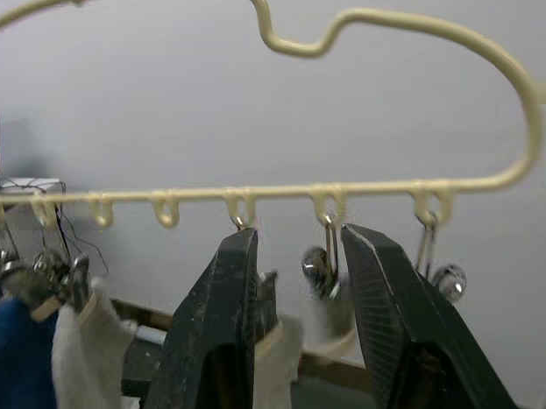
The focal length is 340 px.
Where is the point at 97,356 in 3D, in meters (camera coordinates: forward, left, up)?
(0.206, 0.107, -0.093)

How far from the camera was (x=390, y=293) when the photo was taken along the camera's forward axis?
0.226 ft

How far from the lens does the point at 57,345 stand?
188 millimetres

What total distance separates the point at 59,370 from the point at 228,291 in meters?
0.180

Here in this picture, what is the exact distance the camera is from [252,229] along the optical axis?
99mm

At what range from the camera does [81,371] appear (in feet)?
0.654

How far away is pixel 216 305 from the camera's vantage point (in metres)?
0.067

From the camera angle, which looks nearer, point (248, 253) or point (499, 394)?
point (499, 394)

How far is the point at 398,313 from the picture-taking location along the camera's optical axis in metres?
0.065

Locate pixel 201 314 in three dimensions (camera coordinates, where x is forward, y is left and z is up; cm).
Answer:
(6.6, 1.4, -2.1)

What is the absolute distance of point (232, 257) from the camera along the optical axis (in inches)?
3.17

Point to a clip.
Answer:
[316,271]

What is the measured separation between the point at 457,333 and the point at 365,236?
34 millimetres

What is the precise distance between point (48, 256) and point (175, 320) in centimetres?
15.6

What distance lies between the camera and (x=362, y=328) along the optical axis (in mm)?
85

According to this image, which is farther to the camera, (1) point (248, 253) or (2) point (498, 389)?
(1) point (248, 253)

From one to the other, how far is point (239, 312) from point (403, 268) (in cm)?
3.7
